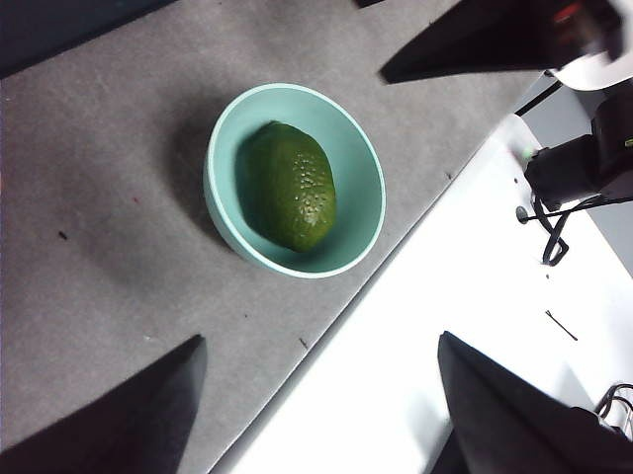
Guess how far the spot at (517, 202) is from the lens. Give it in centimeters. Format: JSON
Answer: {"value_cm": 47.1}
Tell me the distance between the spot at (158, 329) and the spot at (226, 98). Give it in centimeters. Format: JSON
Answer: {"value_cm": 16.2}
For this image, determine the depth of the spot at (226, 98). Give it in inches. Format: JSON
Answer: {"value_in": 12.4}
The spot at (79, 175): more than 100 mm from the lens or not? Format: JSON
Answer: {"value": true}
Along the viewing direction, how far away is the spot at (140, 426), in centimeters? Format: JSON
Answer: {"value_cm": 8.6}
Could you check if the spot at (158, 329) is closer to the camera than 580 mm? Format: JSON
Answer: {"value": true}
